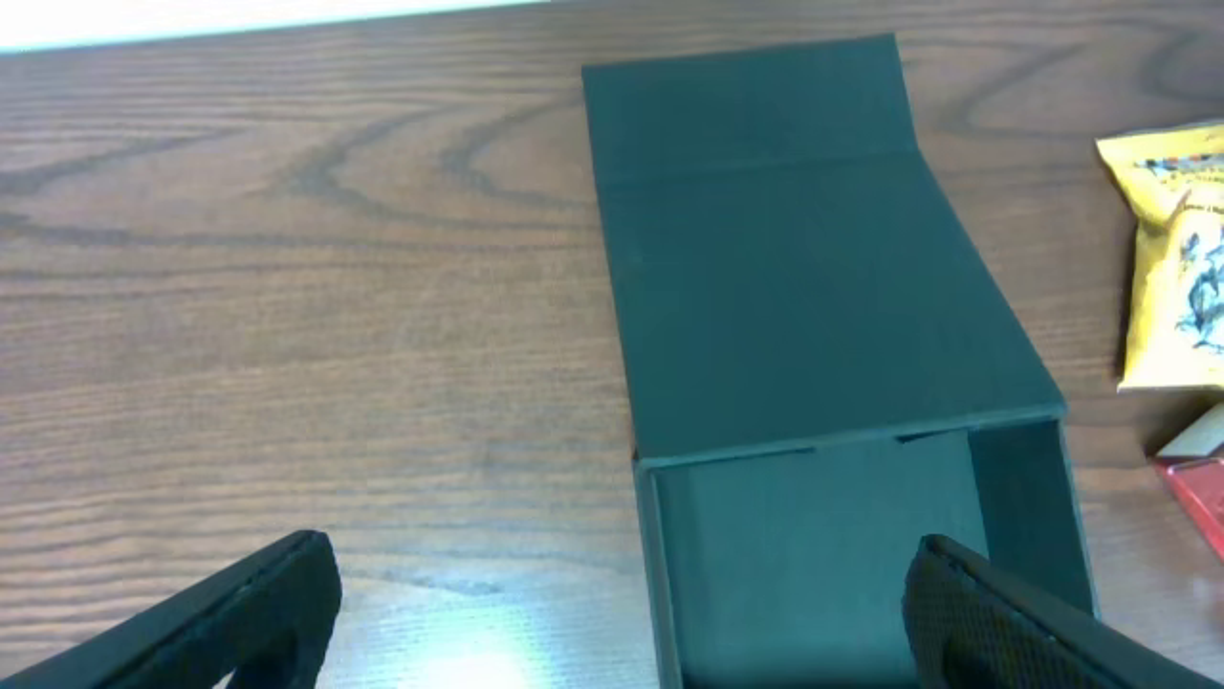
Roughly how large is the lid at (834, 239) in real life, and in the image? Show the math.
Actual size ≈ 19.5 cm
Edge pixels: (611, 268), (958, 224)
Size in the image = √((958 − 611)² + (268 − 224)²) = 350 px
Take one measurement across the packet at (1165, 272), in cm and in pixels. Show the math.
Actual size ≈ 15.5 cm
Edge pixels: (1160, 131), (1170, 385)
Size in the image = √((1170 − 1160)² + (385 − 131)²) = 254 px
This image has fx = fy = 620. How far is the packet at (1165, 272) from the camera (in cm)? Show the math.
Depth = focal length × actual size ÷ size in the image = 620 × 15.5 ÷ 254 = 37.8 cm
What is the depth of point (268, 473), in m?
0.351
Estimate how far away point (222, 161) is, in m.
0.373
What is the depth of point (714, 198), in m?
0.364
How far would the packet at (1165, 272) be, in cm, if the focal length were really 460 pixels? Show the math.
Depth = focal length × actual size ÷ size in the image = 460 × 15.5 ÷ 254 = 28.1 cm
